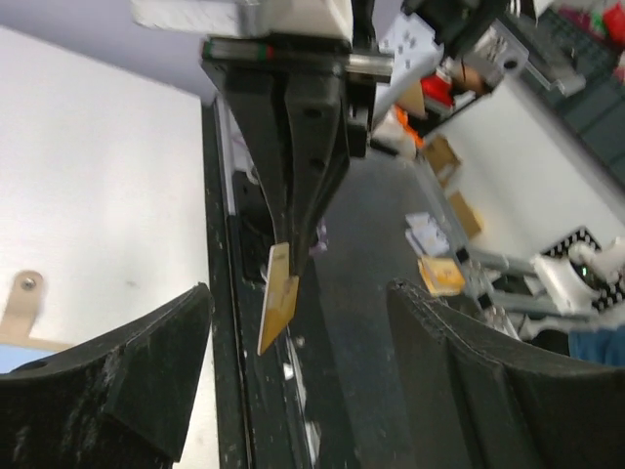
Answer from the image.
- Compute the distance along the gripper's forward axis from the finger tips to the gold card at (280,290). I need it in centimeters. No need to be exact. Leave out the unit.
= 3
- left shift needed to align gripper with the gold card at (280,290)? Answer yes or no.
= Yes.
